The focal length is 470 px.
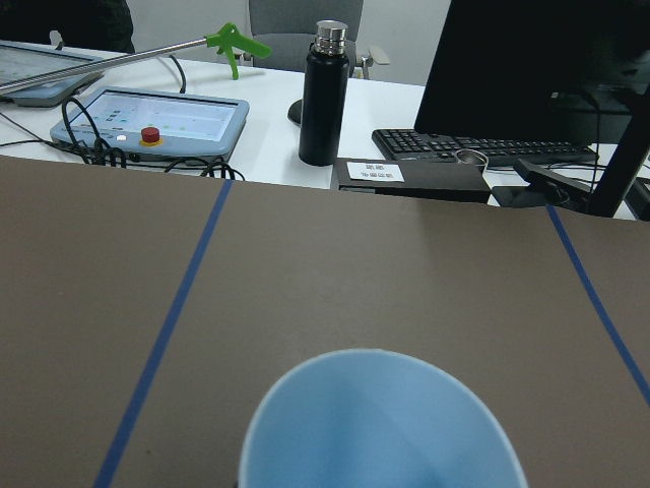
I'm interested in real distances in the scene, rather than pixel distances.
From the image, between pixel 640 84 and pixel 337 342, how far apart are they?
0.565m

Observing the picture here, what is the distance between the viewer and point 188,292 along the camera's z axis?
0.423 m

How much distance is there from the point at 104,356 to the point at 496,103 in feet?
1.821

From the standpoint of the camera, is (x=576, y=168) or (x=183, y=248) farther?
(x=576, y=168)

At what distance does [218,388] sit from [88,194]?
0.977 ft

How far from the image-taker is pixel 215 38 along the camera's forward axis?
3.330ft

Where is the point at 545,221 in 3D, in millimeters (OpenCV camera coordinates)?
(268, -26, 570)

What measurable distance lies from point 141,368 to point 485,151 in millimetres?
743

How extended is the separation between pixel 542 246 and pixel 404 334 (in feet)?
0.744

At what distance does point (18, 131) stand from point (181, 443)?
2.420ft

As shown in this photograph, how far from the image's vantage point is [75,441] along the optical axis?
1.013 ft

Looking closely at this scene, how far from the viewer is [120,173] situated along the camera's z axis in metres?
0.560

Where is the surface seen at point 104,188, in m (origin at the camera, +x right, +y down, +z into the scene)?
(-0.252, -0.061, 0.533)

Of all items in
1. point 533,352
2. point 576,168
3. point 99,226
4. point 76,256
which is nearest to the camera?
point 533,352

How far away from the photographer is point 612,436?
351mm

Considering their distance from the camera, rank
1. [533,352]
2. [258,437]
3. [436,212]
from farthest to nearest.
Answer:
[436,212] > [533,352] > [258,437]

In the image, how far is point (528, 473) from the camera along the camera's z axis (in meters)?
0.323

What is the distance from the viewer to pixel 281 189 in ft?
1.861

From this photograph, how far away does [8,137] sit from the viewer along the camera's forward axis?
0.794m

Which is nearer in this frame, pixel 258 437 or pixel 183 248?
pixel 258 437

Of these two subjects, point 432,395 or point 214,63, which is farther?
point 214,63

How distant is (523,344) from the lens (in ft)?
1.358

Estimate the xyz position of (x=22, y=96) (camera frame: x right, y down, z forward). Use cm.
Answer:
(-56.1, -27.1, 86.5)
